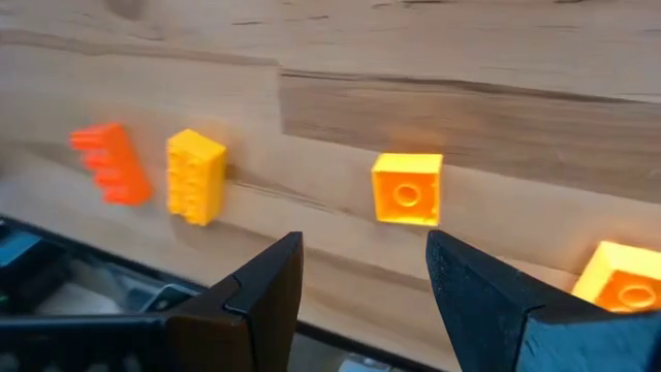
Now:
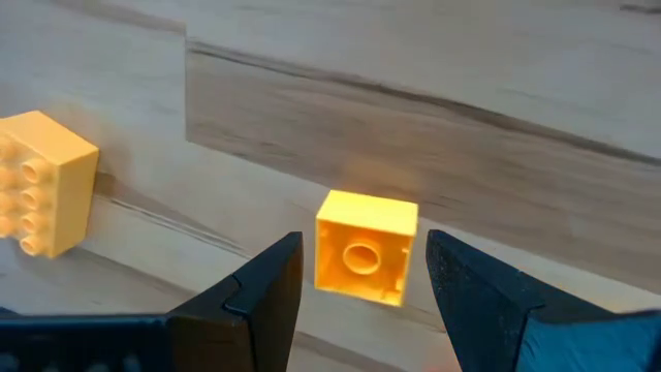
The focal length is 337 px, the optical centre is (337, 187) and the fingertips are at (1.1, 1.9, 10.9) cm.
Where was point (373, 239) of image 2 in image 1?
[413, 180]
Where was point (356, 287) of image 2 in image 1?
[406, 216]
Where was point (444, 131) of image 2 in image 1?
[455, 101]
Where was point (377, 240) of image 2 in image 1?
[415, 180]
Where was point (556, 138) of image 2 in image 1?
[531, 94]
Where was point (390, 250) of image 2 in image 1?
[425, 186]
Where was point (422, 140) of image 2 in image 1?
[439, 109]
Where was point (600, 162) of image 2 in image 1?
[569, 106]
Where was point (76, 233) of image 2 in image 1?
[216, 208]
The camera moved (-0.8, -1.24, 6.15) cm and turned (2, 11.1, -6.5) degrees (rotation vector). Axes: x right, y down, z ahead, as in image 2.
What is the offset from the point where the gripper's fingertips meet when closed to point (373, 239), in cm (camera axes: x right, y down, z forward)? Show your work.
In image 1: (413, 180)
Lens distortion: small
Corrected for the turn = (413, 180) rotated by (-2, -11.1, 6.5) degrees = (346, 197)
Disparity in y = 197 − 239 = -42 px
Pixels from centre = 197 − 187 = 10 px
Depth = (focal length × move down − pixels from centre × move ahead) / disparity = (337 × (-1.24) − 10 × 6.15) / (-42) = (-417.88 − 61.5) / (-42) = -479.38 / (-42) = 11.4 cm
Right of the camera = (x − centre x) × depth / focal length = (373 − 337) × 11.4 / 337 = 1.2 cm
Down from the camera = (y − centre y) × depth / focal length = (239 − 187) × 11.4 / 337 = 1.8 cm
Offset = (right, down, depth) − fingertips = (1.2, 1.8, 11.4) − (1.1, 1.9, 10.9) = (0.1, -0.1, 0.5) cm
Would closing now pinch that exact spot? yes
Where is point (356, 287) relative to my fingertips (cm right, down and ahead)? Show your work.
In image 1: (406, 216)
Lens distortion: small
Corrected for the turn = (406, 216) rotated by (-2, -11.1, 6.5) degrees = (336, 231)
Disparity in y = 231 − 287 = -56 px
Pixels from centre = 231 − 187 = 44 px
Depth = (focal length × move down − pixels from centre × move ahead) / disparity = (337 × (-1.24) − 44 × 6.15) / (-56) = (-417.88 − 270.6) / (-56) = -688.48 / (-56) = 12.3 cm
Right of the camera = (x − centre x) × depth / focal length = (356 − 337) × 12.3 / 337 = 0.7 cm
Down from the camera = (y − centre y) × depth / focal length = (287 − 187) × 12.3 / 337 = 3.6 cm
Offset = (right, down, depth) − fingertips = (0.7, 3.6, 12.3) − (1.1, 1.9, 10.9) = (-0.4, 1.7, 1.4) cm
Would closing now pinch that exact spot? no
